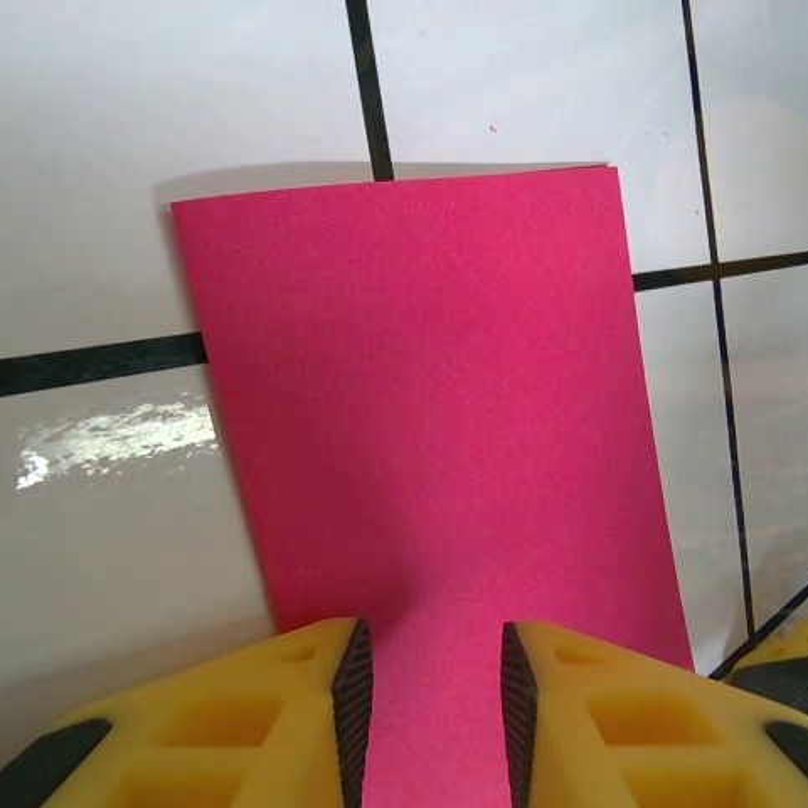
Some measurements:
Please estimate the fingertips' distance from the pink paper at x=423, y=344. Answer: Distance is 4.6 centimetres.
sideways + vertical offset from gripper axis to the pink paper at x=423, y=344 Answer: You'd move 0.2 centimetres left and 3.4 centimetres up.
